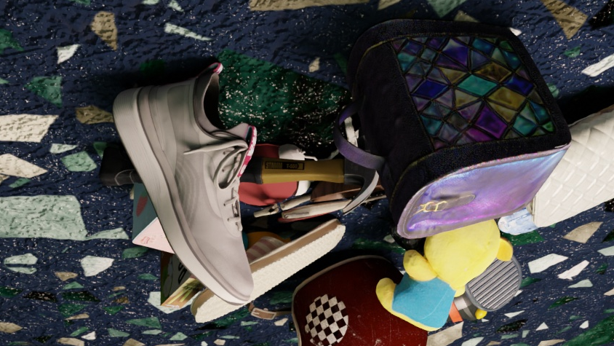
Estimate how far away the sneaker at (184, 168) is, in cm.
72.1
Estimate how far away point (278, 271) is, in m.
0.961
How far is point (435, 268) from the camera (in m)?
0.947
